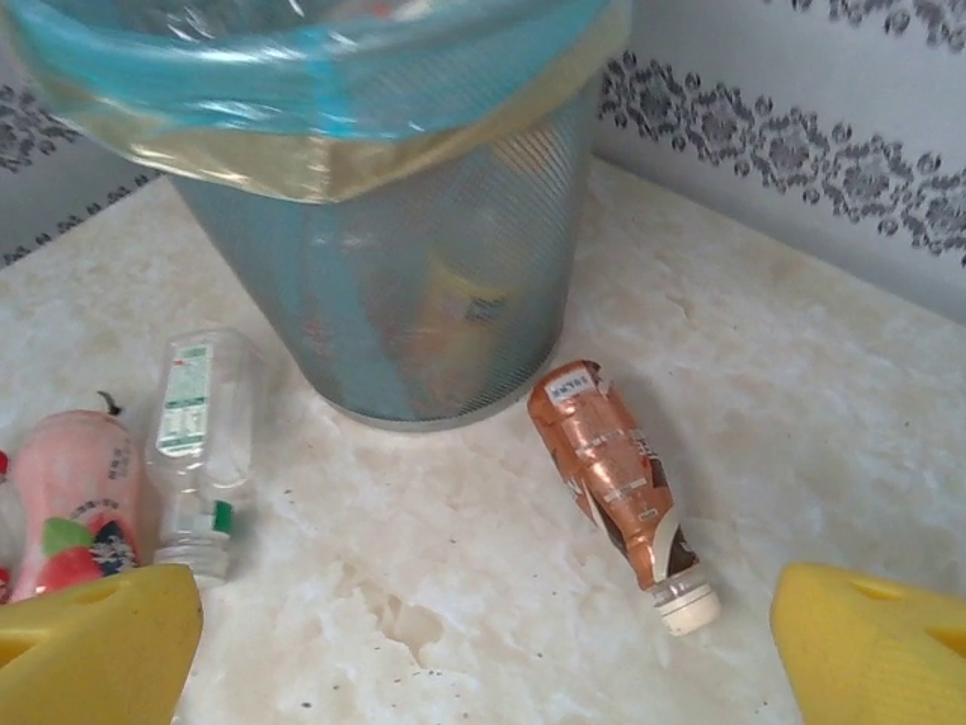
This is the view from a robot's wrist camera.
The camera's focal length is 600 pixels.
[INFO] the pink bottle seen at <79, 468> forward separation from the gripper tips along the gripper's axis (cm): 22.3
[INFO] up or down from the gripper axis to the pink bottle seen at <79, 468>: down
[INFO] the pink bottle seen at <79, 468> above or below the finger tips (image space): above
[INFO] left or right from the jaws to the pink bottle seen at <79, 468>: left
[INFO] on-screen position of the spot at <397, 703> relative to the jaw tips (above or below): below
